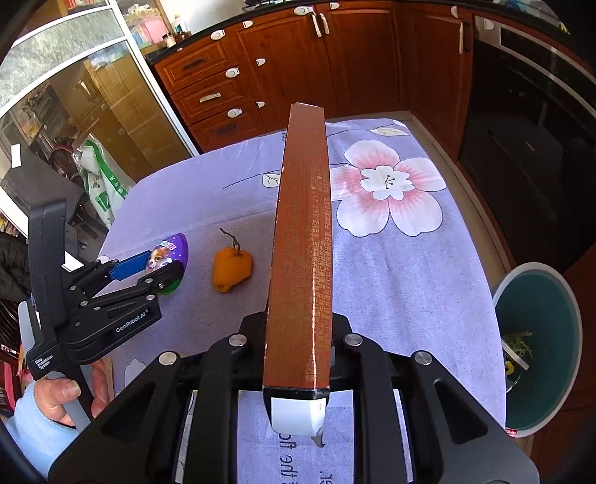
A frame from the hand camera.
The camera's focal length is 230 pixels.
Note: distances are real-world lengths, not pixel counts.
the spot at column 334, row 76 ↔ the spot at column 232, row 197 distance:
39 inches
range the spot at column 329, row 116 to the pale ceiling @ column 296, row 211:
not in frame
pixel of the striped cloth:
no striped cloth in this image
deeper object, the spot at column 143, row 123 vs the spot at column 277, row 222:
the spot at column 143, row 123
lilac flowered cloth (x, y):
column 391, row 260
